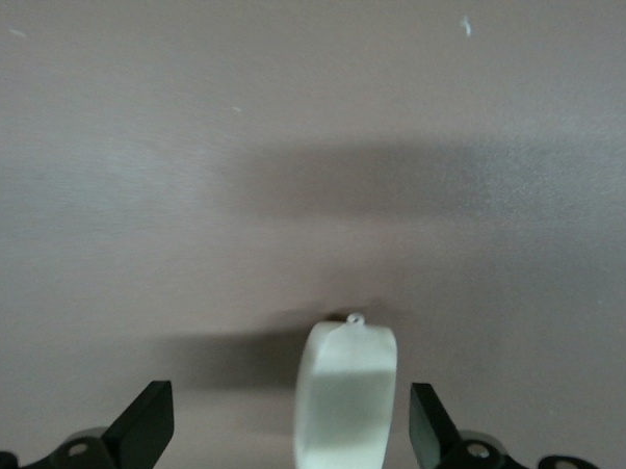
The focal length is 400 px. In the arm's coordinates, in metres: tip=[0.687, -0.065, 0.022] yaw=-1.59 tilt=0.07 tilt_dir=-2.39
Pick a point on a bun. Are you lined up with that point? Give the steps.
Bun: at (348, 407)
Going straight down, the gripper lands at: (291, 397)
Gap right in the image ≈ 0.024 m
Gap up in the image ≈ 0.000 m
Image right, in the arm's axes = (cos(yaw), sin(yaw)) = (cos(-1.59), sin(-1.59)) = (-0.019, -1.000)
Image up, in the arm's axes = (-sin(yaw), cos(yaw)) = (1.000, -0.019)
Move = gap right × image right + gap up × image up = 0.024 × (-0.019, -1.000) + 0.000 × (1.000, -0.019) = (0.000, -0.024) m
Target = tip + move = (0.687, -0.065) + (0.000, -0.024) = (0.687, -0.089) m
Distance to move = √(0.000² + (-0.024)²) = 0.024 m
Lined up (within 0.02 m)? 0.024 ≥ 0.02, so no
